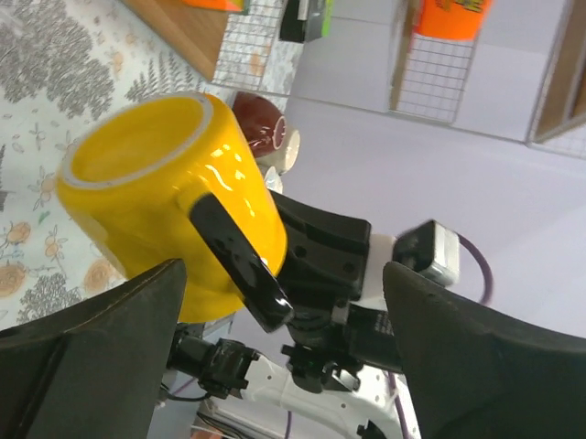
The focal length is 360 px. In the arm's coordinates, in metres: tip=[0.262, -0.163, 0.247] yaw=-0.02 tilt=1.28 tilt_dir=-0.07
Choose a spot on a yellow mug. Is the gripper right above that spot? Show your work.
Yellow mug: pixel (161, 185)
Going straight down, the gripper lands at: (218, 248)
Offset right in the image ~ 0.000 m
Offset up in the image ~ 0.036 m
Image right, in the arm's axes = (cos(yaw), sin(yaw)) = (cos(-0.02), sin(-0.02)) = (1.000, -0.020)
Image up, in the arm's axes = (-sin(yaw), cos(yaw)) = (0.020, 1.000)
Move = offset right * image right + offset up * image up = 0.000 * (1.000, -0.020) + 0.036 * (0.020, 1.000) = (0.001, 0.036) m
Goal = tip + move = (0.262, -0.163) + (0.001, 0.036) = (0.263, -0.127) m
Distance to move = sqrt(0.001**2 + 0.036**2) = 0.036 m
Lined up (within 0.02 m)? 0.036 >= 0.02, so no
